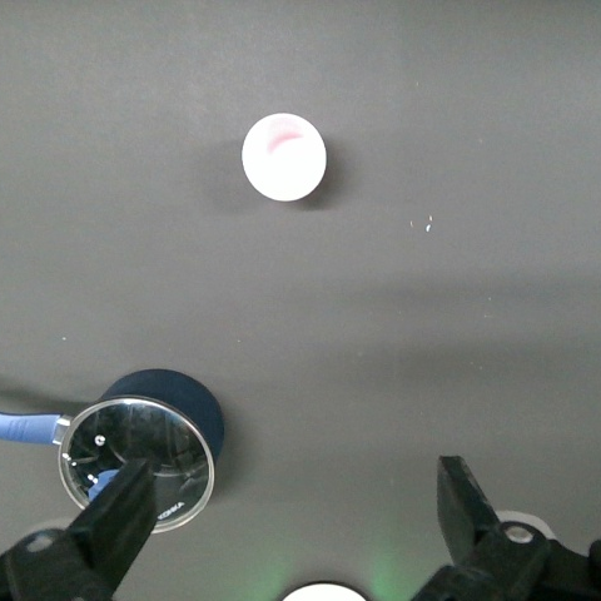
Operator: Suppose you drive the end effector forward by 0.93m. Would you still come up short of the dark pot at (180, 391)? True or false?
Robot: false
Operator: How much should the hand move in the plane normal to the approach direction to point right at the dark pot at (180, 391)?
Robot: left 0.159m; down 0.070m
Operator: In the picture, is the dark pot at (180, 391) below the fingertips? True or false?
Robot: false
